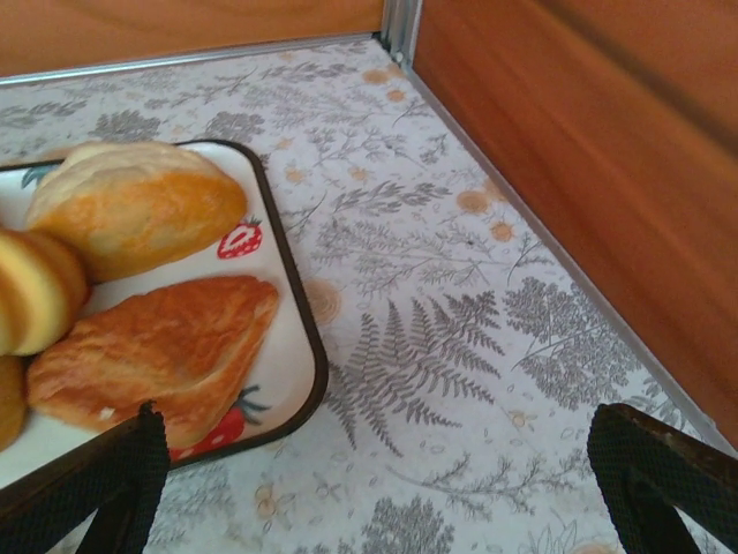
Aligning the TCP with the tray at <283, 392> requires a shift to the left.
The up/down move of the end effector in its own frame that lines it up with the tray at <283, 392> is 0.113 m down.
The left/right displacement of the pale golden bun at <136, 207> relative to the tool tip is 0.151 m to the left.
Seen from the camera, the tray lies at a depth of 0.275 m.
